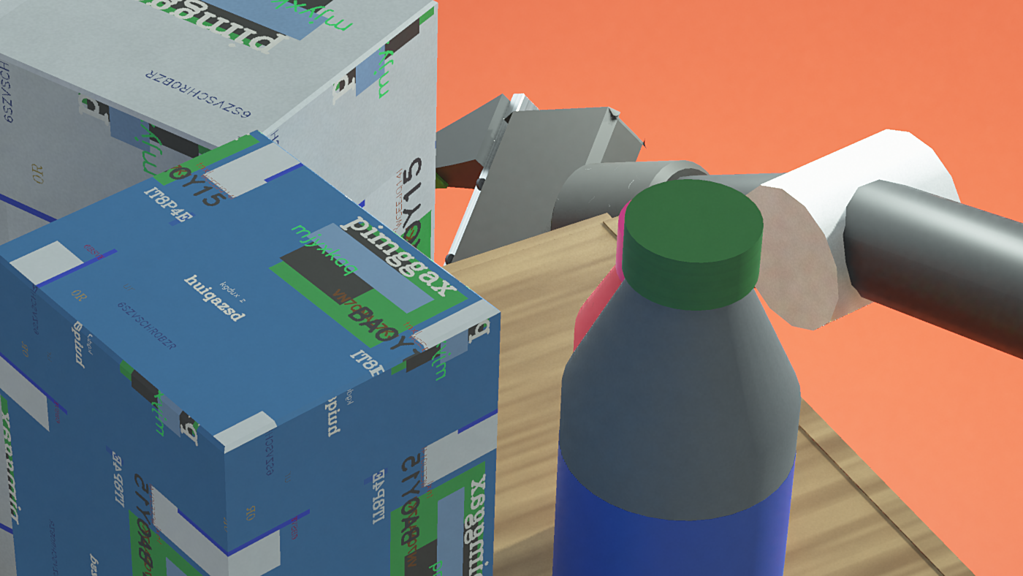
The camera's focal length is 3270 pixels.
Determine whether the bottle near [679, 403] is positioned at a distance of less than 56 centimeters from the camera.
Answer:
no
depth check: the point at [535, 167] vs the point at [983, 246], which is farther
Answer:
the point at [535, 167]
Tell which is farther away: the point at [205, 471] or the point at [994, 101].
Answer:
the point at [994, 101]
Compared with the point at [978, 321], is the point at [504, 165] farther from the camera?
Answer:
yes
Camera-to-point at [299, 381] range, in centimeters?
Answer:
59.3 centimeters
How much distance lies between the bottle near [679, 403] and the point at [994, 101], point to point, in centimeters?
Answer:
84.6 centimeters
